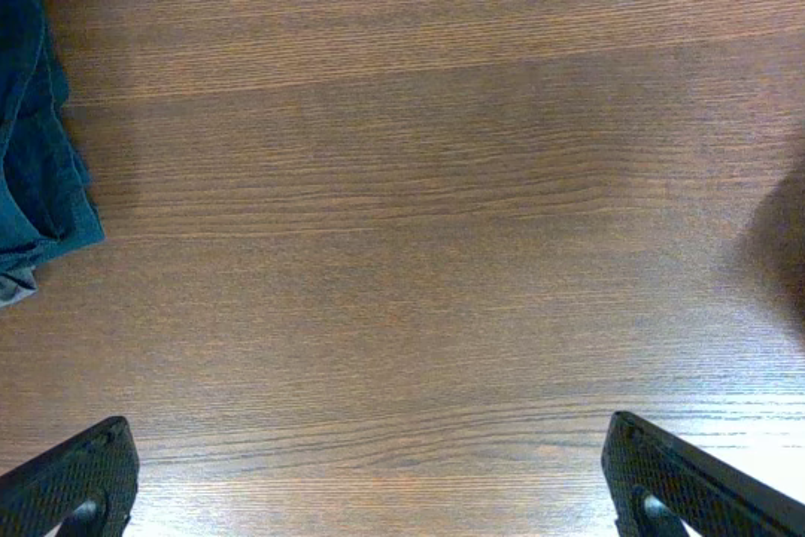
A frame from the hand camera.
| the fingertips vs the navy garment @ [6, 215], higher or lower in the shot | lower |
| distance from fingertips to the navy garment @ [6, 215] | 31 centimetres |
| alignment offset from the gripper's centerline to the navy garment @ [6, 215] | left by 22 centimetres, down by 3 centimetres |
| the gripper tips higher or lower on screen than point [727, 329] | lower |
